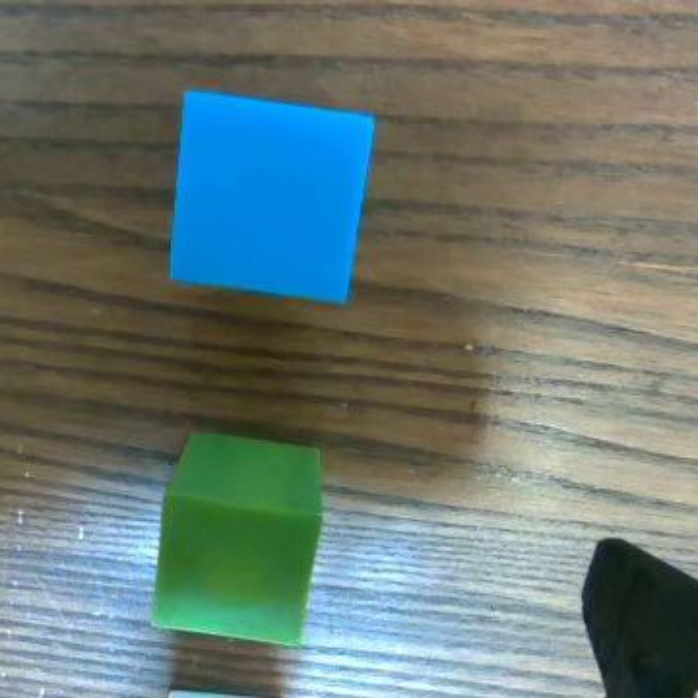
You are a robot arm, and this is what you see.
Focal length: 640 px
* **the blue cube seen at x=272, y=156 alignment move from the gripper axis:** 0.1 inches left, 2.3 inches up
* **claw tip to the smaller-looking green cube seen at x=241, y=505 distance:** 0.4 inches
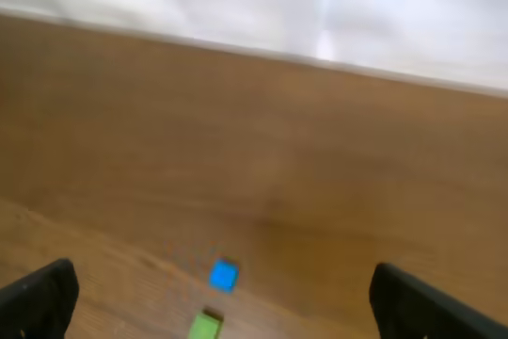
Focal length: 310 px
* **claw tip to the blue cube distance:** 10.5 inches
